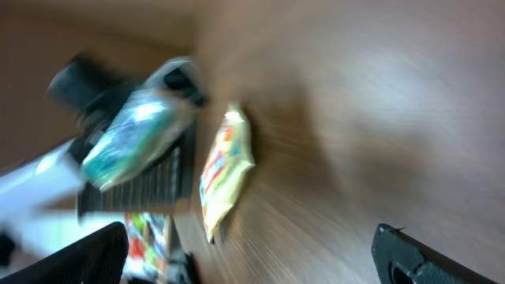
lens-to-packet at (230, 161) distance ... 13.7in.
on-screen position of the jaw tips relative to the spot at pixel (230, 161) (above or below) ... Below.
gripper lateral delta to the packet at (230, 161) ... 1.1in left.
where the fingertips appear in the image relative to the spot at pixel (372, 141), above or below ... Below.
